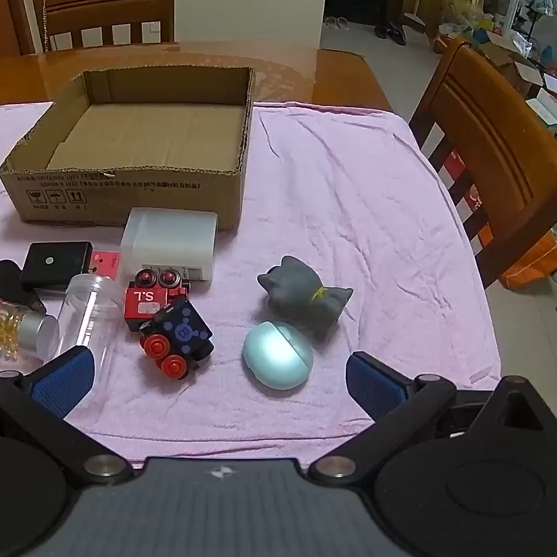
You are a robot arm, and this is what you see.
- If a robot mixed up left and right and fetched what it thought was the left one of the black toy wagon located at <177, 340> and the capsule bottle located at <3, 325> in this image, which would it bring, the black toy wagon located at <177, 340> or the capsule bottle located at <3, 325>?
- The black toy wagon.
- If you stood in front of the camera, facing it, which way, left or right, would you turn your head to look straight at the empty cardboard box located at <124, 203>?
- Right.
